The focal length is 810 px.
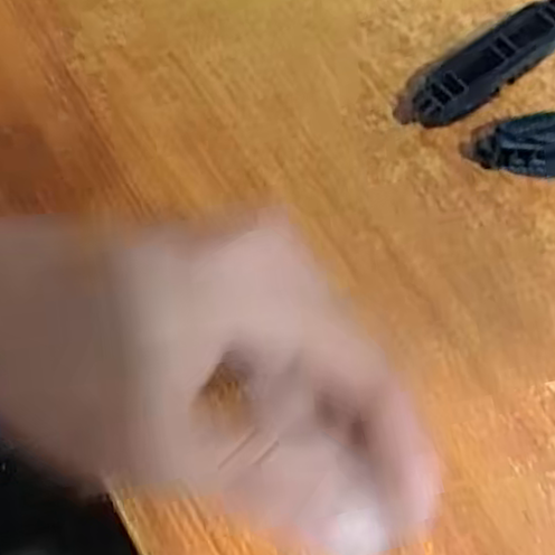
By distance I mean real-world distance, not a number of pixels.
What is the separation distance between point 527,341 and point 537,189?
2.39 inches

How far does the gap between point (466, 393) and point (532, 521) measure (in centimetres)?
4.3

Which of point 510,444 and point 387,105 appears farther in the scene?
point 387,105

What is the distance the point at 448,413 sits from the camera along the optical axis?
10.06 inches

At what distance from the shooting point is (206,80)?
1.032ft

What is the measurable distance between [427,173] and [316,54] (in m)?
0.068

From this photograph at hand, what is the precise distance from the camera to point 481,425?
25.4 centimetres

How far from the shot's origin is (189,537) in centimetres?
23.6

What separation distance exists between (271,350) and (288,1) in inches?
8.49

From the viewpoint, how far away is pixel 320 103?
310 mm

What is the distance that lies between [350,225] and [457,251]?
38 mm

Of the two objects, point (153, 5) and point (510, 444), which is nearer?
point (510, 444)

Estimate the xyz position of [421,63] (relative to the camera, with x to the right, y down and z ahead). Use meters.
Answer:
(0.056, -0.084, 0.319)

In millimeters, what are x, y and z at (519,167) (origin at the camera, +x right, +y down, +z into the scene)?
(88, -40, 296)

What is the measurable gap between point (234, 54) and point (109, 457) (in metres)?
0.205

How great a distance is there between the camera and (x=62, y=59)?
1.033 feet

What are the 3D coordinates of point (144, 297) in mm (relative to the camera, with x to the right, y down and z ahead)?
(-26, 4, 156)

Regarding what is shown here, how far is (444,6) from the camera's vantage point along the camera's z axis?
332mm

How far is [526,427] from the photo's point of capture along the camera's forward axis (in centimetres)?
25.4

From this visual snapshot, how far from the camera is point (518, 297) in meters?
0.274
